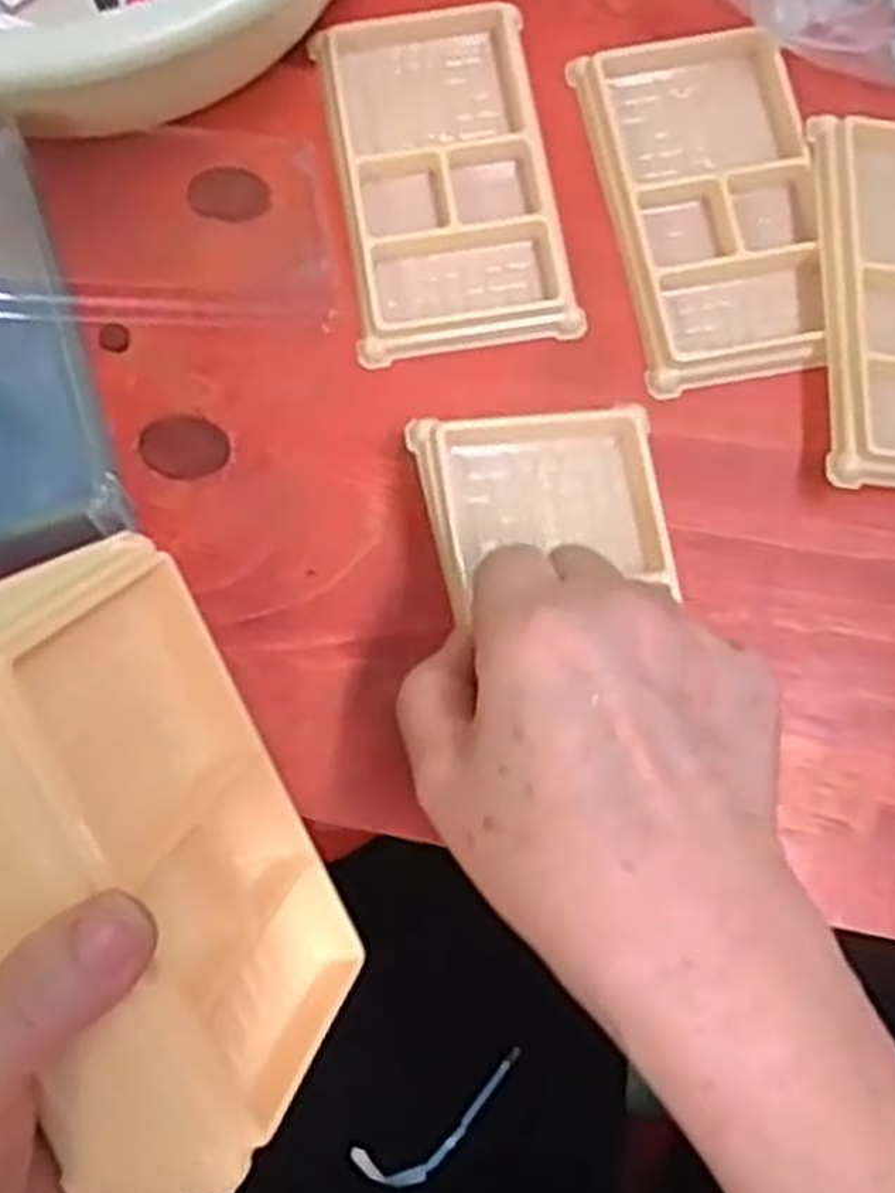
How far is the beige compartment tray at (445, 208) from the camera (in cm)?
40.9
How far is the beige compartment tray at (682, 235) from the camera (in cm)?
40.2
